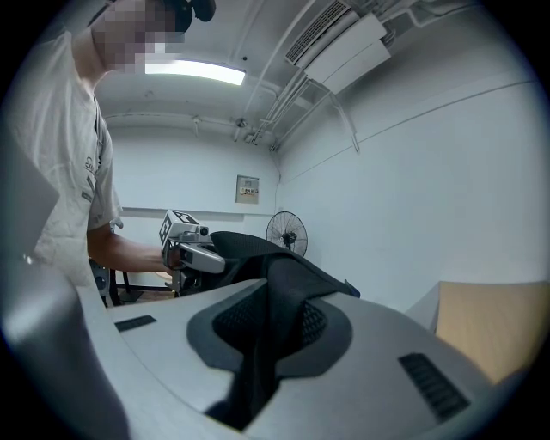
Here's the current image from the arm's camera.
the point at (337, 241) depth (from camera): 5 ft
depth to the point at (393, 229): 3 ft
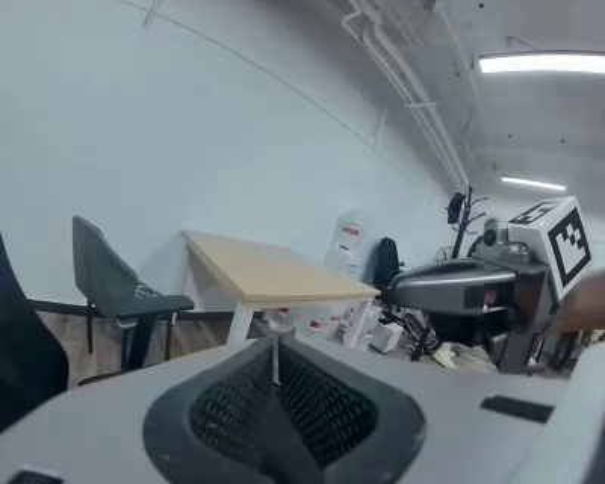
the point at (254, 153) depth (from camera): 6 ft
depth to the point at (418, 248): 15 ft
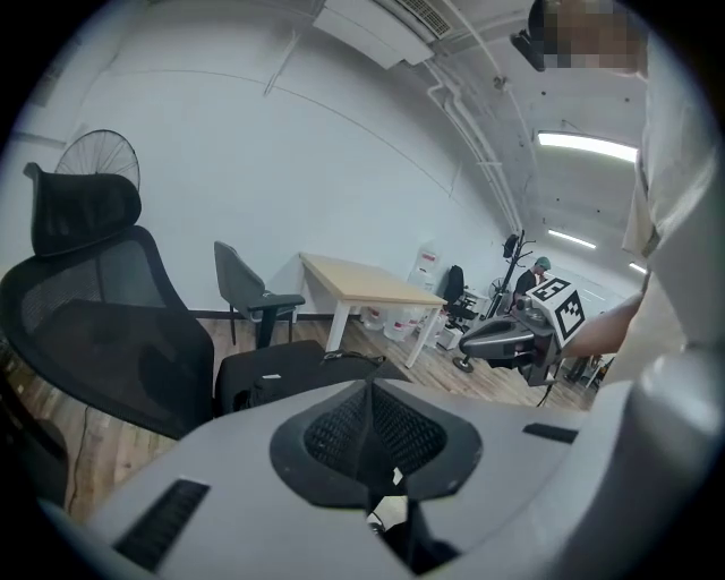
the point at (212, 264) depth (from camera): 4 ft
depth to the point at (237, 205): 4 ft
